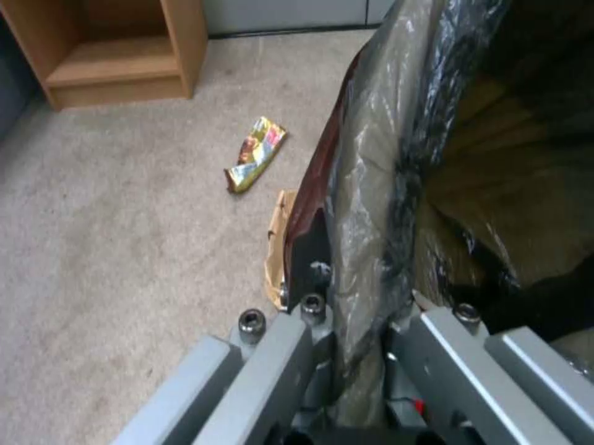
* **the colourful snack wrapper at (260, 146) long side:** 18.5 centimeters
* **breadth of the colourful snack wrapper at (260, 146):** 6.6 centimeters
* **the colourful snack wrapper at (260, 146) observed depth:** 69.5 centimeters
